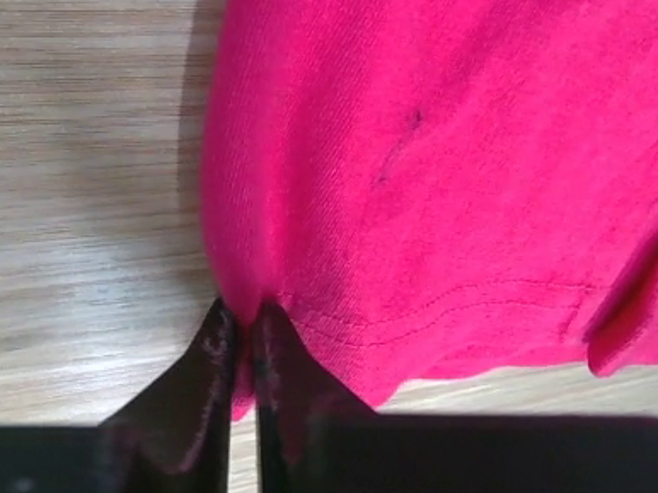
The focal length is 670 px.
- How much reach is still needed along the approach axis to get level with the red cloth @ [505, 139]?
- 0.8 in
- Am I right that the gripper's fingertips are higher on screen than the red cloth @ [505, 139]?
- no
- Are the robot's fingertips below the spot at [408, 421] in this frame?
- no
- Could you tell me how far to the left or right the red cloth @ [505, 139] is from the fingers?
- 2.1 in right
